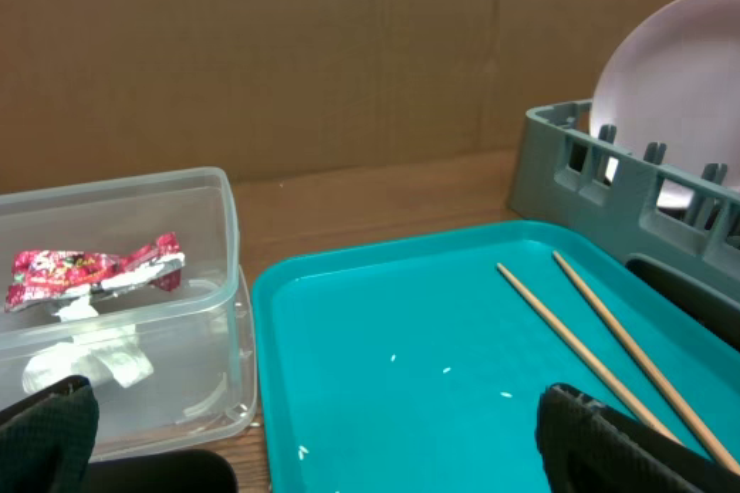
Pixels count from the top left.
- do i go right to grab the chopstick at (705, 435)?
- yes
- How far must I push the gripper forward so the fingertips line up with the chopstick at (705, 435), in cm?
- I'd say 11 centimetres.
